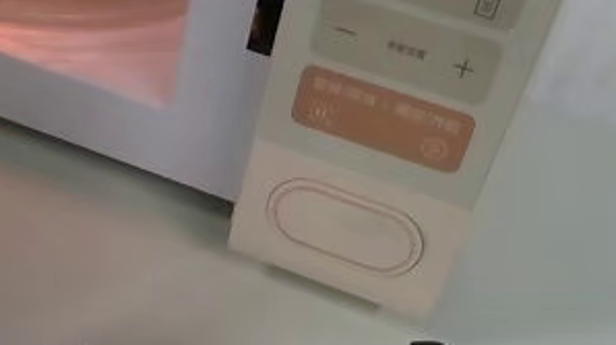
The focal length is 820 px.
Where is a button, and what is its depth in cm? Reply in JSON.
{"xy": [366, 234], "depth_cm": 29.4}
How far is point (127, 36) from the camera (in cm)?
38.4
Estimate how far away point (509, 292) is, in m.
0.352
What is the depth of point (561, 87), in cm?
58.9
